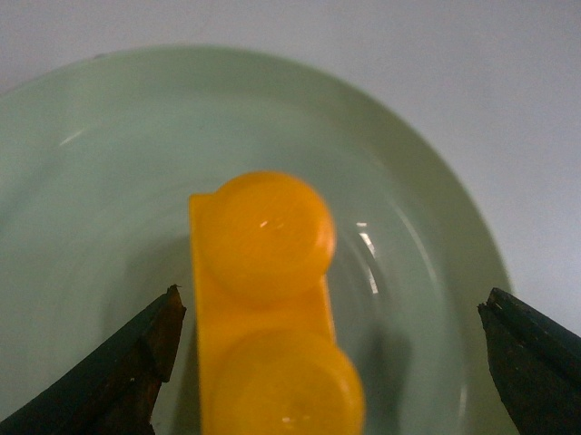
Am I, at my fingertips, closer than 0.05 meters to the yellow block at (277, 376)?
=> Yes.
